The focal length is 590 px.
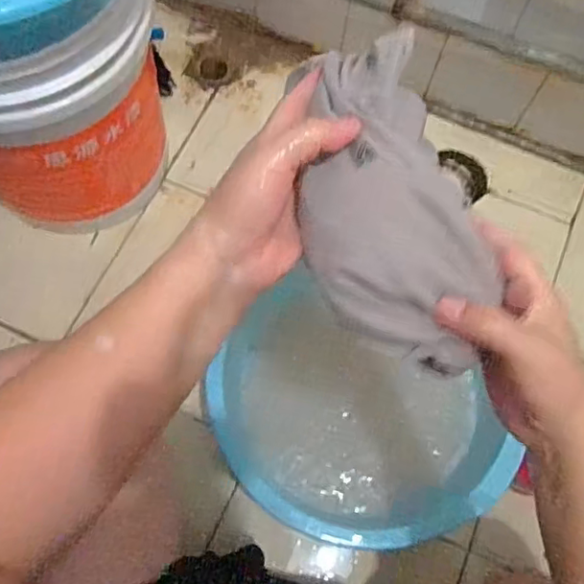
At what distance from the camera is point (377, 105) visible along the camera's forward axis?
0.323m

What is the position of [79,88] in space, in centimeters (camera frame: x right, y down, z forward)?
(-21.5, -20.5, 59.7)

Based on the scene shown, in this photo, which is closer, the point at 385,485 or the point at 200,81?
the point at 385,485

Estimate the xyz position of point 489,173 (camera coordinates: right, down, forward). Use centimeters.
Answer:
(31.5, -19.0, 94.2)

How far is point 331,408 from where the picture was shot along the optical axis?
2.371 ft

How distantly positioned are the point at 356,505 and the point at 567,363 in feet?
1.404

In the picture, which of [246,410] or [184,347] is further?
[246,410]

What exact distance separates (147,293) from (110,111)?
0.424m

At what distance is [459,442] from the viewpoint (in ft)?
2.280

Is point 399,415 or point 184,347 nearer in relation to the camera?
point 184,347

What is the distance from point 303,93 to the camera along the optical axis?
0.359 m

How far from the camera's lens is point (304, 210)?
1.155 ft

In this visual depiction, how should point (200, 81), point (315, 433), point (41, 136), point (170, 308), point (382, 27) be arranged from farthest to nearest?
point (200, 81), point (382, 27), point (315, 433), point (41, 136), point (170, 308)

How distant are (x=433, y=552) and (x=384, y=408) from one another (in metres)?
0.204

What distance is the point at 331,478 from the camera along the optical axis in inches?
27.58

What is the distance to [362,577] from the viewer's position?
0.733 meters

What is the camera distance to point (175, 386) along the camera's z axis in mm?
330

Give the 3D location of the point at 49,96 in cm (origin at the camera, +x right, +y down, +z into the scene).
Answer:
(-24.5, -19.7, 59.6)

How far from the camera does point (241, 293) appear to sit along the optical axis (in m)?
0.332

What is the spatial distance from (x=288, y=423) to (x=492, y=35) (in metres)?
0.577

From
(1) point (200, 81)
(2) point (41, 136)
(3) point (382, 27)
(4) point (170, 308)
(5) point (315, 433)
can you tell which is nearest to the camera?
(4) point (170, 308)

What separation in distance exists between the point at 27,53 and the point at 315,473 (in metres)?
0.534

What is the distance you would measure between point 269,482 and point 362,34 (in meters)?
0.643
